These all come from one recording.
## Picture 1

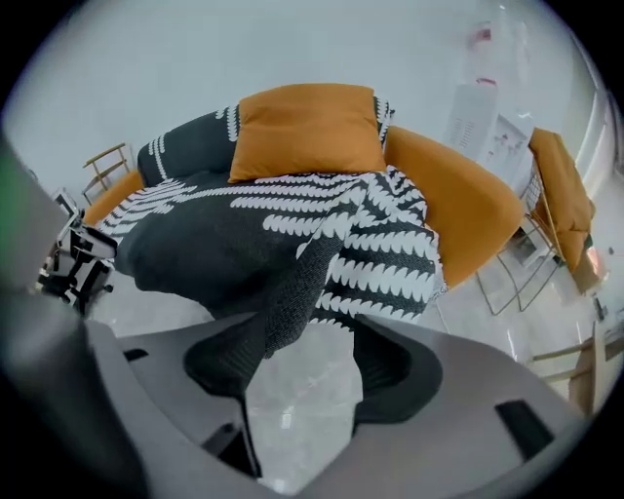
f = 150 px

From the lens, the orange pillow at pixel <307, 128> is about 36.8 centimeters away.
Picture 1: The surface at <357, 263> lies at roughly 21.0 centimeters from the camera.
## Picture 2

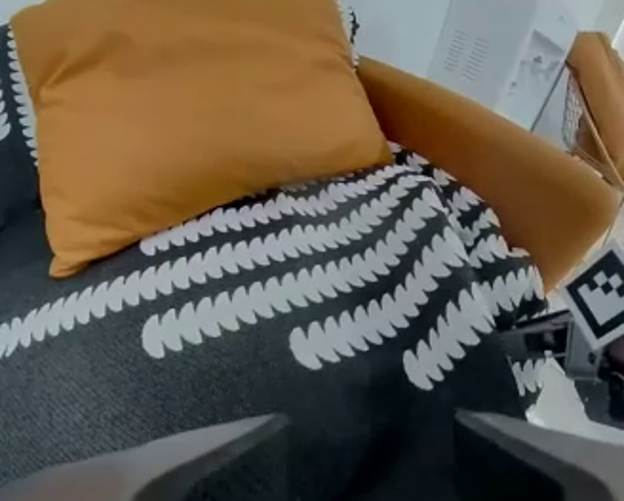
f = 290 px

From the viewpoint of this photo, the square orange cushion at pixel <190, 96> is 31.1 centimeters away.
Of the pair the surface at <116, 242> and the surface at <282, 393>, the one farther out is the surface at <116, 242>.
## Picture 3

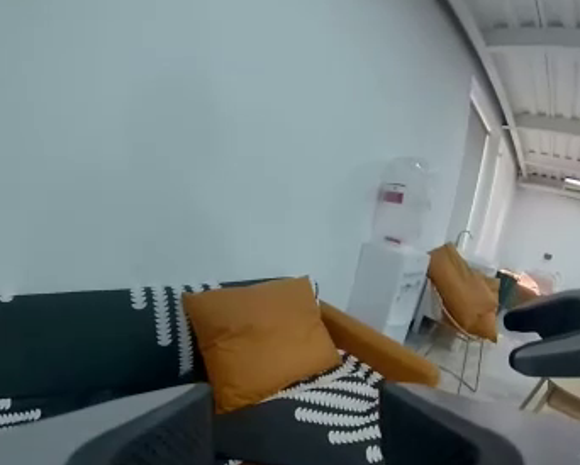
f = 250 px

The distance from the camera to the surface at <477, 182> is 276.1 centimeters.
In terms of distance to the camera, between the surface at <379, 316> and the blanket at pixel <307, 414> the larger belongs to the surface at <379, 316>.
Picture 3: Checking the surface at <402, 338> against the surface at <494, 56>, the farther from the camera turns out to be the surface at <494, 56>.
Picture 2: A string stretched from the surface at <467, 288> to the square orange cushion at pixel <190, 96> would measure 37.3 centimeters.
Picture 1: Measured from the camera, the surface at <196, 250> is 26.5 centimeters away.
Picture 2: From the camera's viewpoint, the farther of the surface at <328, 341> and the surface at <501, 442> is the surface at <328, 341>.
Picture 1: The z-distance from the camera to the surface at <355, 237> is 23.4 centimeters.
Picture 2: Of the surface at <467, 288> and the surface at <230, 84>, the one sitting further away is the surface at <230, 84>.
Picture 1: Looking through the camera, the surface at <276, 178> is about 42.8 centimeters away.
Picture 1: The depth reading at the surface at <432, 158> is 26.2 centimeters.
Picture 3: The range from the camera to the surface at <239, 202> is 89.3 centimeters.
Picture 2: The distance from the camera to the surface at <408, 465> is 19.5 centimeters.
